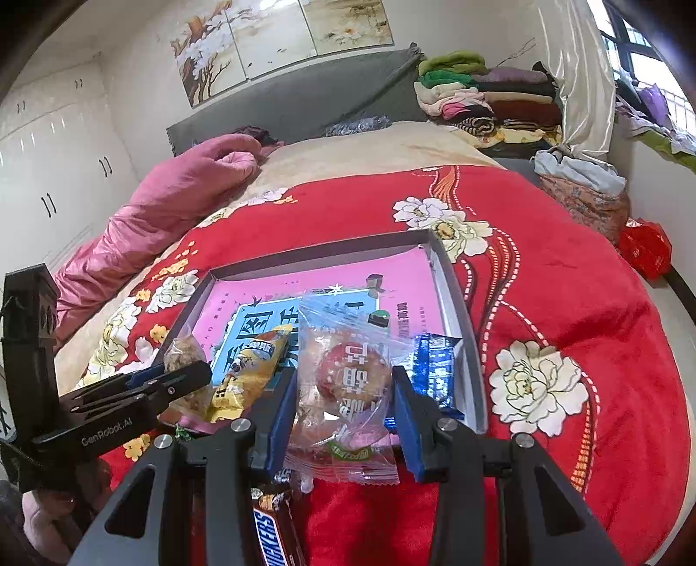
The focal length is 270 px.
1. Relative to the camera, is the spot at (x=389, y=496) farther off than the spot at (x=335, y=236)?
no
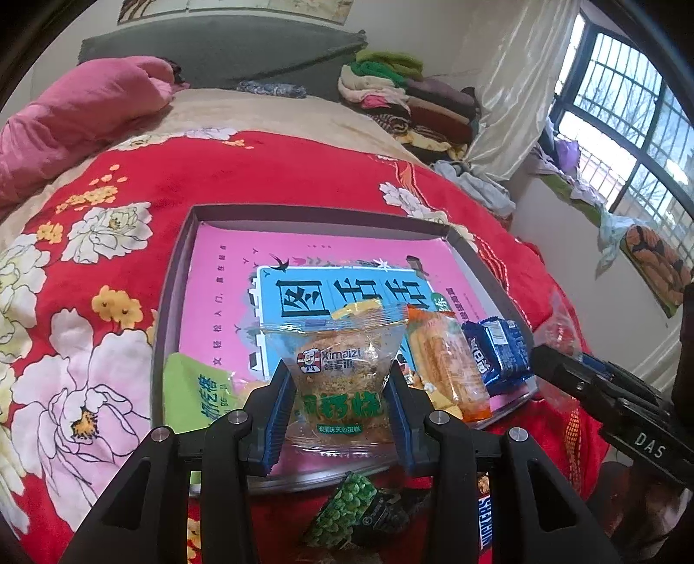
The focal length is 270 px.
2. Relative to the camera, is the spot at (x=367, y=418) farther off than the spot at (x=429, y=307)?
no
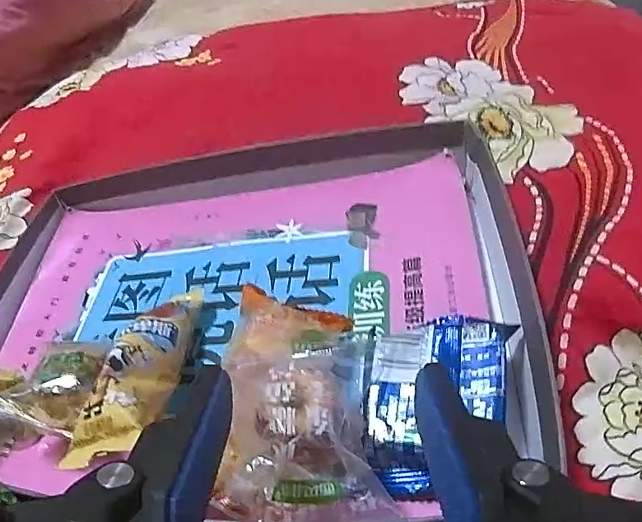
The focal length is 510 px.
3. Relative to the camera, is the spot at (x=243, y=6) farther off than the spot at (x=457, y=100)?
yes
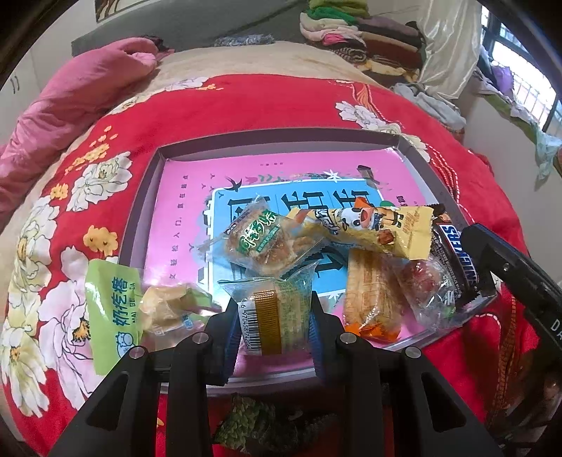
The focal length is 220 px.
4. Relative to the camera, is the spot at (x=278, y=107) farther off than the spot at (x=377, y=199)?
yes
